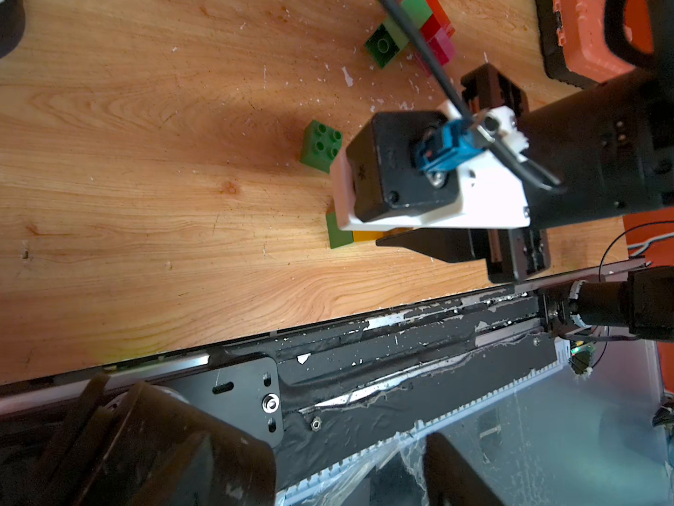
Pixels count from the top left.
Give the sideways, vertical and forward/back distances from the fingertips to the green brick at pixel [321, 146]. (Unit: centimeters)

Shift 0.5 cm to the right, 5.5 cm up and 23.3 cm forward.

